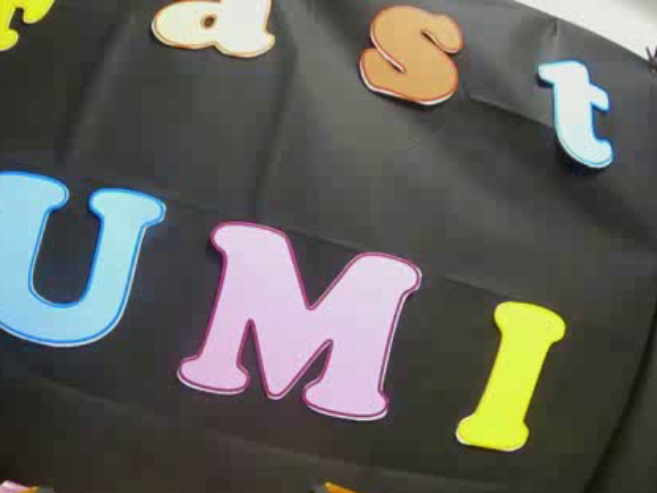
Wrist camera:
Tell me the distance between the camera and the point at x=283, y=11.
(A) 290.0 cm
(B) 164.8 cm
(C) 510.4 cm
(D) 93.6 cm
D
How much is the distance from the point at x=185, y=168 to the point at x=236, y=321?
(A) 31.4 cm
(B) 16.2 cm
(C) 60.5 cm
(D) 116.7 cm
A
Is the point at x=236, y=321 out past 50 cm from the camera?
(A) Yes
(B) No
A
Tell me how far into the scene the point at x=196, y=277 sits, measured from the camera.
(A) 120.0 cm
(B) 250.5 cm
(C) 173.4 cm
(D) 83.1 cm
D
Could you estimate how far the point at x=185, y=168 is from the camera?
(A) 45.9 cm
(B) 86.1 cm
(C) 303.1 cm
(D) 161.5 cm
B
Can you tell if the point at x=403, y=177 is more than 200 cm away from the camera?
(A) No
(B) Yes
A
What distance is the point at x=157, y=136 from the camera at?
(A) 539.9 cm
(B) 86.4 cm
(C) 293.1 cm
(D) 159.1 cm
B
